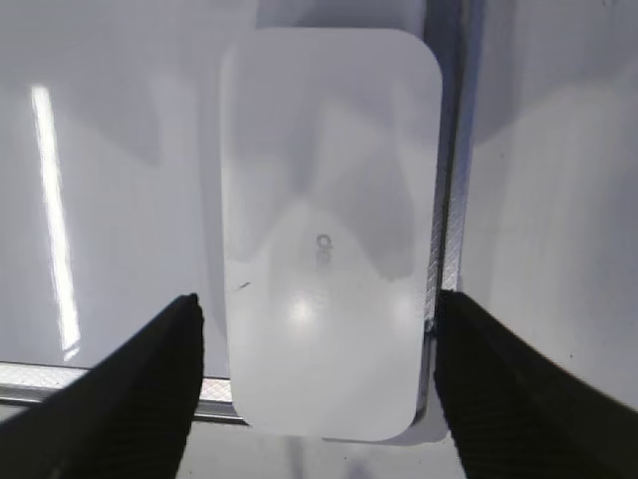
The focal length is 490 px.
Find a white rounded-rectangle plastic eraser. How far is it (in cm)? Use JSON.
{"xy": [331, 112], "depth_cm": 13.5}
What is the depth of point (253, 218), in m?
0.142
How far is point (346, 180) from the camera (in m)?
0.138
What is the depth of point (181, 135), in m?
0.178
